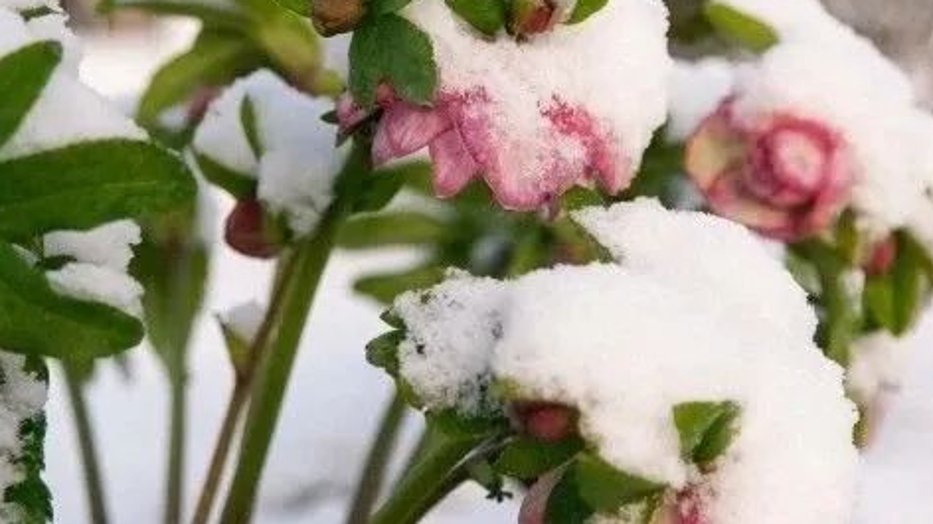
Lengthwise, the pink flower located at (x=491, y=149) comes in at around seven centimetres.
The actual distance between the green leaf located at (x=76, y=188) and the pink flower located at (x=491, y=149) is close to ten centimetres.
